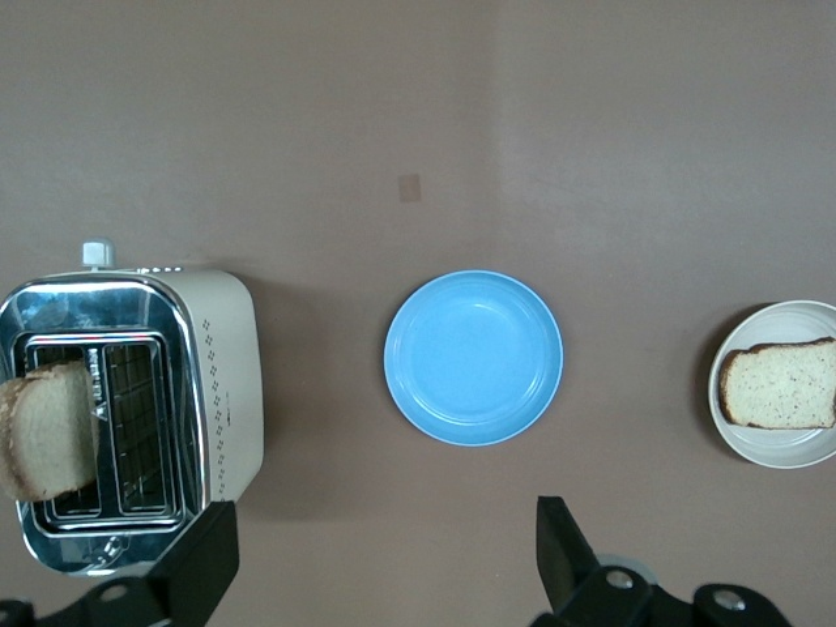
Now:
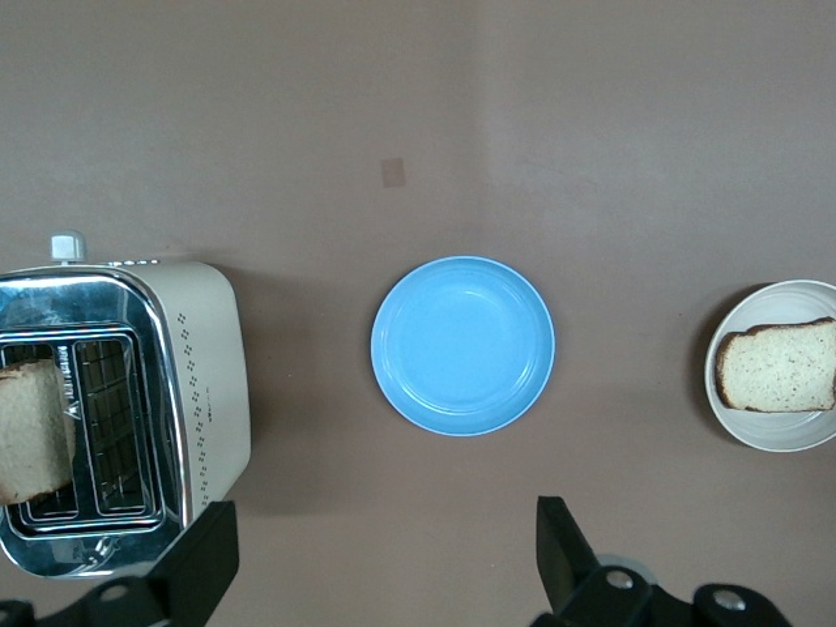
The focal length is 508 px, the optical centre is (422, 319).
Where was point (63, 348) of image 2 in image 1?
[93, 350]
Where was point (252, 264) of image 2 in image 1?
[270, 273]
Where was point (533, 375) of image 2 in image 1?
[541, 387]
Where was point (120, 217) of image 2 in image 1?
[144, 225]
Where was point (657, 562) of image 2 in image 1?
[660, 575]
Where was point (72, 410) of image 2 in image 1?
[99, 411]
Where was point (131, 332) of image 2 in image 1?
[159, 336]
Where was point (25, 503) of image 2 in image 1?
[50, 500]
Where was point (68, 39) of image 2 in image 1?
[102, 55]
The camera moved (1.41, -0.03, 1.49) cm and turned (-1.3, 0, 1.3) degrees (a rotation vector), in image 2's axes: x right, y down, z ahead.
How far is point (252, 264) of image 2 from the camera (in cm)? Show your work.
Same point in image 1: (270, 273)
Lens distortion: small
Corrected for the turn = (270, 273) rotated by (1.3, 0, -1.3) degrees = (269, 265)
Shift in x = 269 - 252 = 17 px
Pixels from centre = 269 - 422 = -153 px
Depth = (focal length * move right - pixels from centre * move ahead) / shift = (508 * 1.41 - (-153) * 1.49) / 17 = (716.28 - (-227.97)) / 17 = 944.25 / 17 = 55.5 cm
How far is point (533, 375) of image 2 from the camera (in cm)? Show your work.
Same point in image 1: (541, 387)
Lens distortion: small
Corrected for the turn = (541, 387) rotated by (1.3, 0, -1.3) degrees = (542, 373)
Shift in x = 542 - 533 = 9 px, too small to triangulate
Depth by eye ~ 55.8 cm
